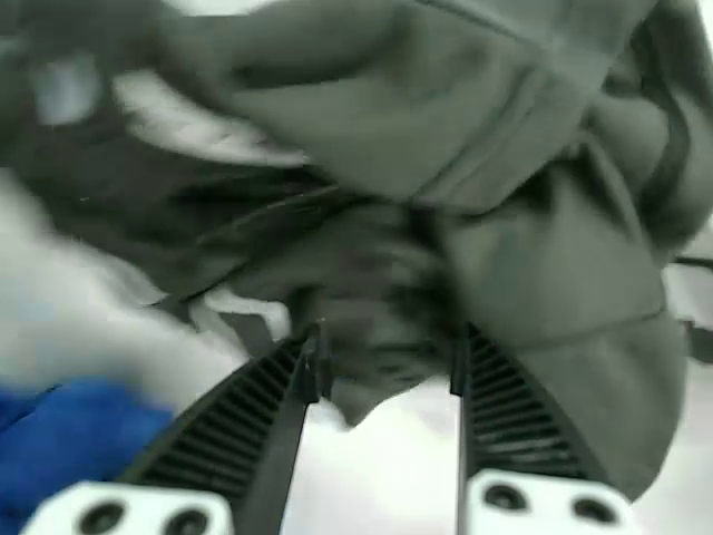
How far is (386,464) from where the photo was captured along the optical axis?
218 millimetres

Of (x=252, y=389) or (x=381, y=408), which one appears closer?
(x=252, y=389)

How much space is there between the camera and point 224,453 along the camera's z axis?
86 millimetres

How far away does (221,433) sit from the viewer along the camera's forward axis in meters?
0.091

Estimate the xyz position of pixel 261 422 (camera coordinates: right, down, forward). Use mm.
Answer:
(-18, 29, 95)

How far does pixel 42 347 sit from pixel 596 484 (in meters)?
0.199

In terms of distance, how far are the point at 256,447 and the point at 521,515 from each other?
0.148ft

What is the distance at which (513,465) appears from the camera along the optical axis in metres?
0.082

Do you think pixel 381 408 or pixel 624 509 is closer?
pixel 624 509

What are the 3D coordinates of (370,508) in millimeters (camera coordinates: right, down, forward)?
(6, 109, 228)

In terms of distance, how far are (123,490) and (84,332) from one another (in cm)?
14.1

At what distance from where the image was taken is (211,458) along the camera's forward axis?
0.086m

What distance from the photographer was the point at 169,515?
7.0 centimetres

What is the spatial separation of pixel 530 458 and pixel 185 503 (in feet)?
0.177

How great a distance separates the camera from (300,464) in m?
0.217

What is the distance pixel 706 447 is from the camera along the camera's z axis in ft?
0.704

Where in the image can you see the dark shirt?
[501, 223]

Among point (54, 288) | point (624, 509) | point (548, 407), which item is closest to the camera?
point (624, 509)
